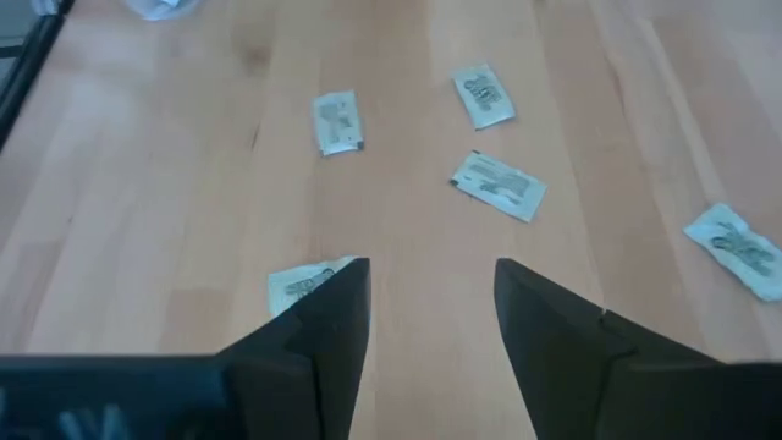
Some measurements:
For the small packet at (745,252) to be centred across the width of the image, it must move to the left.
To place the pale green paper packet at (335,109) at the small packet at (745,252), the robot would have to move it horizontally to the right in the image.
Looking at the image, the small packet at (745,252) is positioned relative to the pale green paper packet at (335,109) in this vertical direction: down.
